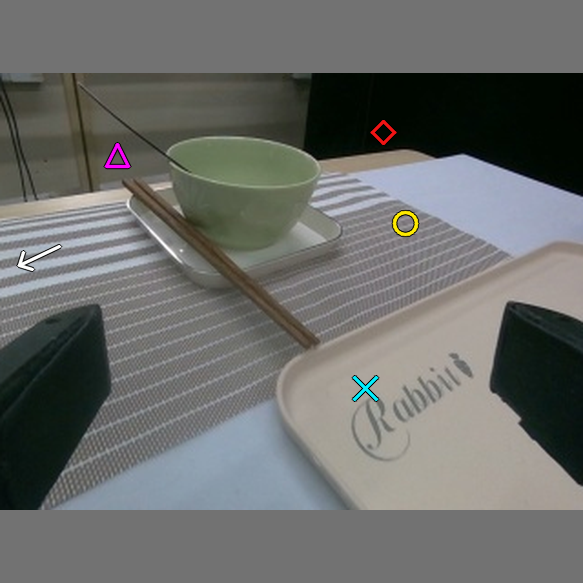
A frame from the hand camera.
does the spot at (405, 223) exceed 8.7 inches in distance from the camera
Yes.

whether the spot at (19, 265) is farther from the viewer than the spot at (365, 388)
Yes.

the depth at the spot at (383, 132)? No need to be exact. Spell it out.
Sixty inches.

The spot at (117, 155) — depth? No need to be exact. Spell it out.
Fifty-five inches.

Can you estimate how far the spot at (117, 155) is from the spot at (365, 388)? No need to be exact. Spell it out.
Fifty-eight inches.

